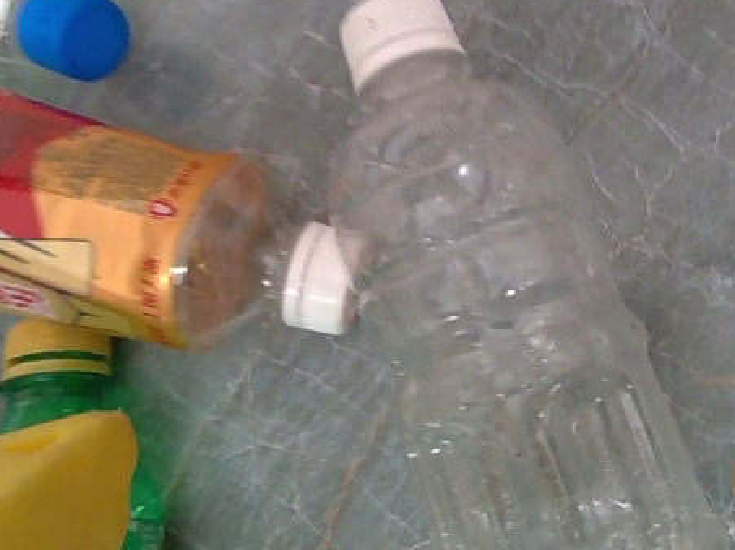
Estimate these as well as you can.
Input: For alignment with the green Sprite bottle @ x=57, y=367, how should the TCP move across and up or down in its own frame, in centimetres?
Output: left by 11.6 centimetres, down by 5.5 centimetres
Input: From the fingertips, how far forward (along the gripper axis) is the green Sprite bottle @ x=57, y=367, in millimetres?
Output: 83 millimetres
